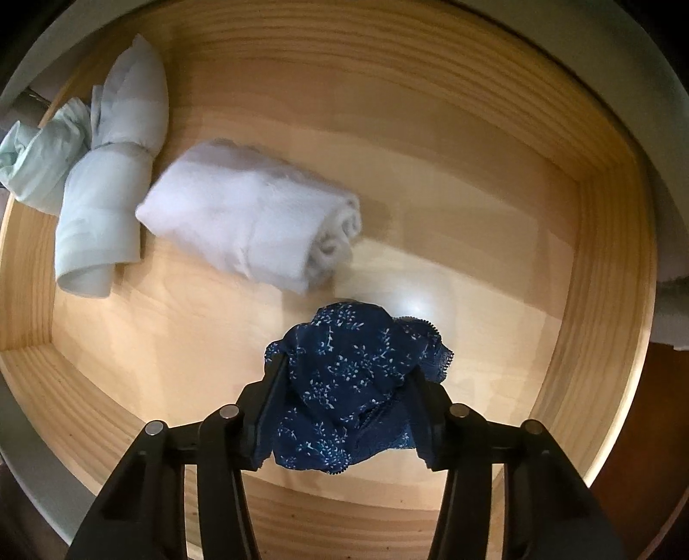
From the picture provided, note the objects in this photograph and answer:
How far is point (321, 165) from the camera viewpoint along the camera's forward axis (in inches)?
5.01

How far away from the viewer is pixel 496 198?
13.1 centimetres

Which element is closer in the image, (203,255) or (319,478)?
(203,255)

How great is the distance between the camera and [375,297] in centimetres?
12.9

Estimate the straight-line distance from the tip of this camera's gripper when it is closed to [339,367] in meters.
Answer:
0.035

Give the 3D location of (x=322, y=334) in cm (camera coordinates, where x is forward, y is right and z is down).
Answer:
(9.8, -0.8, 1.6)

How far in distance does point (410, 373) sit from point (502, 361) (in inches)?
3.07

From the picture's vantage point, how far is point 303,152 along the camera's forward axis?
0.127 metres

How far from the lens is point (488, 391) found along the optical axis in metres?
0.132

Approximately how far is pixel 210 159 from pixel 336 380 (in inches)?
4.07

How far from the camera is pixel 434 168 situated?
130mm

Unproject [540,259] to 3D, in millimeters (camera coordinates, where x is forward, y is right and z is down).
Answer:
(133, 123, -20)

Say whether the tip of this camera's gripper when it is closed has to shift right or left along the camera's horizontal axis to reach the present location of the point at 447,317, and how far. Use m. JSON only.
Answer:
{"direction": "right", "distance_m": 0.052}

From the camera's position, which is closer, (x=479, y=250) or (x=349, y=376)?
(x=349, y=376)

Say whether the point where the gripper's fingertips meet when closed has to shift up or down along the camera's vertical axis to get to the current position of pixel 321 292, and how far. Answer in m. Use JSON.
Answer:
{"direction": "up", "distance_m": 0.037}

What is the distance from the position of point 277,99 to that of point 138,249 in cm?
12.1

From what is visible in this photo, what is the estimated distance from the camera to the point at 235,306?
5.00 inches

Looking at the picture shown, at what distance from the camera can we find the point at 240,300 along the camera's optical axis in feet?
0.417

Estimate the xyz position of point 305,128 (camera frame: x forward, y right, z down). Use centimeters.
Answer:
(12.6, -2.2, -9.1)

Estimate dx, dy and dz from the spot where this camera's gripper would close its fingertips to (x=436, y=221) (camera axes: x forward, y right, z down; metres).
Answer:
(0.001, 0.047, -0.074)

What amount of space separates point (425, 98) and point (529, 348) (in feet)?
0.555

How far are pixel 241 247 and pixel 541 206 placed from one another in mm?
176

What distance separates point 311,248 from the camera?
7.7 cm

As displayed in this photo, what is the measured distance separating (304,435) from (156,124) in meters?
0.182
